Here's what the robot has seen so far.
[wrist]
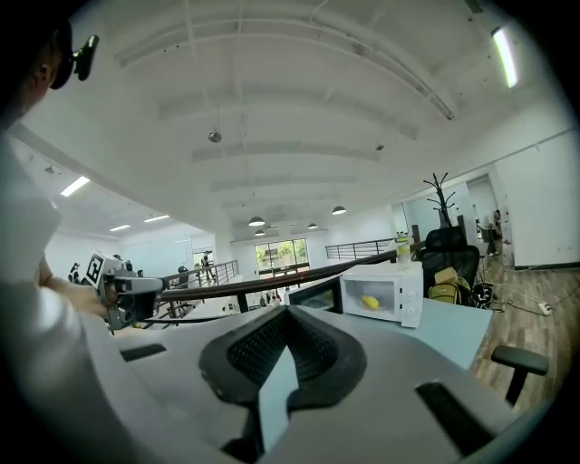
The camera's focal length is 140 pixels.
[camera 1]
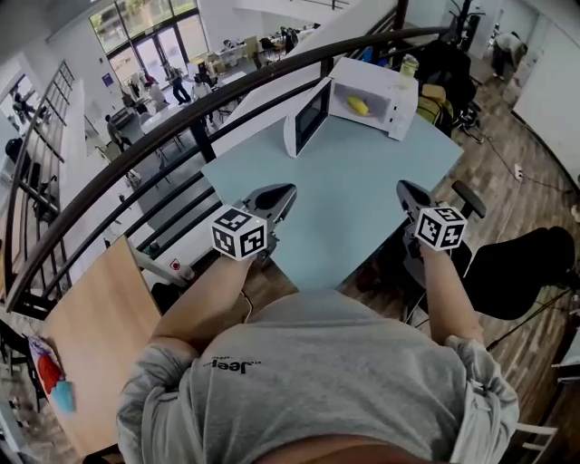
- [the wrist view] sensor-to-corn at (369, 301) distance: 65 cm
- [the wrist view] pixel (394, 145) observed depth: 288 cm
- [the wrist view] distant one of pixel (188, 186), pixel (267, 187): pixel (267, 187)
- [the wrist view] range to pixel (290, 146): 292 cm
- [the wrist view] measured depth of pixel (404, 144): 278 cm
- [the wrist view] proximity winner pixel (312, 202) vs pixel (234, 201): pixel (234, 201)
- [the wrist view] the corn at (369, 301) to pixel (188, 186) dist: 461 cm
